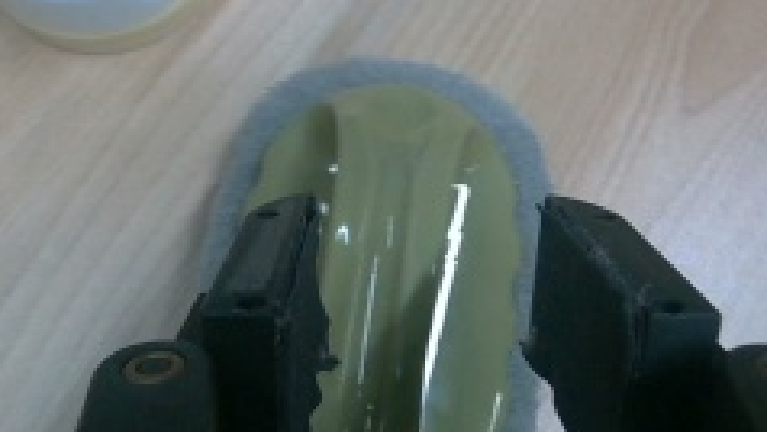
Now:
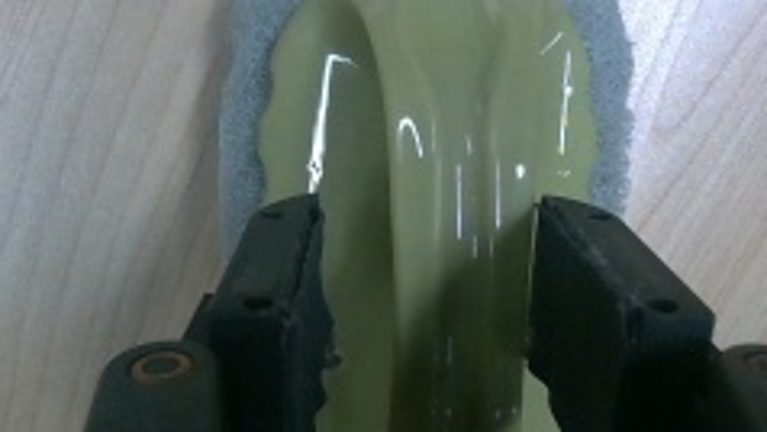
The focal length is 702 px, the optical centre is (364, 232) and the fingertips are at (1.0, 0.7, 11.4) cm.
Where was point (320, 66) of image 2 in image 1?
[299, 167]
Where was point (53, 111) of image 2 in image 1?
[84, 193]
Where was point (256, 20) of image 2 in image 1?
[259, 128]
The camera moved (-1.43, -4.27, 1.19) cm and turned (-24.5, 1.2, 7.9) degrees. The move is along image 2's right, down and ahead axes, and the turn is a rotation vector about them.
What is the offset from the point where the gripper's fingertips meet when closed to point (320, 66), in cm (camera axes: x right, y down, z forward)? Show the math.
In image 1: (299, 167)
Lens distortion: small
Corrected for the turn = (299, 167) rotated by (24.5, -1.2, -7.9) degrees = (241, -156)
Shift in y = -156 − 66 = -222 px
Pixels from centre = -156 − 232 = -388 px
Depth = (focal length × move down − pixels from centre × move ahead) ÷ shift = (702 × (-4.27) − (-388) × 1.19) ÷ (-222) = (-2997.54 − (-461.72)) ÷ (-222) = -2535.82 ÷ (-222) = 11.4 cm
Right of the camera = (x − centre x) × depth ÷ focal length = (320 − 364) × 11.4 ÷ 702 = -0.7 cm
Down from the camera = (y − centre y) × depth ÷ focal length = (66 − 232) × 11.4 ÷ 702 = -2.7 cm
Offset = (right, down, depth) − fingertips = (-0.7, -2.7, 11.4) − (1.0, 0.7, 11.4) = (-1.7, -3.4, 0.0) cm
Would closing now pinch that exact spot? no
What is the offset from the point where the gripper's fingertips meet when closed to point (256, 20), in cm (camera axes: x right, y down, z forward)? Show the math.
In image 1: (259, 128)
Lens distortion: small
Corrected for the turn = (259, 128) rotated by (24.5, -1.2, -7.9) degrees = (185, -202)
Shift in y = -202 − 20 = -222 px
Pixels from centre = -202 − 232 = -434 px
Depth = (focal length × move down − pixels from centre × move ahead) ÷ shift = (702 × (-4.27) − (-434) × 1.19) ÷ (-222) = (-2997.54 − (-516.46)) ÷ (-222) = -2481.08 ÷ (-222) = 11.2 cm
Right of the camera = (x − centre x) × depth ÷ focal length = (256 − 364) × 11.2 ÷ 702 = -1.7 cm
Down from the camera = (y − centre y) × depth ÷ focal length = (20 − 232) × 11.2 ÷ 702 = -3.4 cm
Offset = (right, down, depth) − fingertips = (-1.7, -3.4, 11.2) − (1.0, 0.7, 11.4) = (-2.7, -4.1, -0.2) cm
Would closing now pinch that exact spot? no
